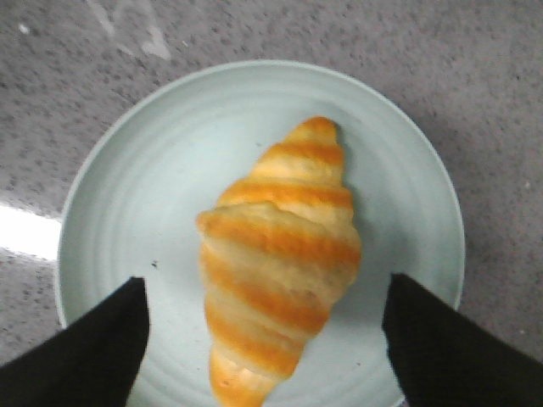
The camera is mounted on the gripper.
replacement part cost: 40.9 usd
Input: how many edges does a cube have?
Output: 12 edges
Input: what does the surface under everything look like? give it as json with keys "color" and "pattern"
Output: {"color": "gray", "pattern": "speckled"}
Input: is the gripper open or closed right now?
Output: it's open
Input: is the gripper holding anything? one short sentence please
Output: it doesn't look like the gripper is holding anything.
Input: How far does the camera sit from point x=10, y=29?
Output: Approximately 8.7 inches.
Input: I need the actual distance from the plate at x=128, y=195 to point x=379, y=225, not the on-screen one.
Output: Approximately 5.4 inches.
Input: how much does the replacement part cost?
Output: 40.9 usd
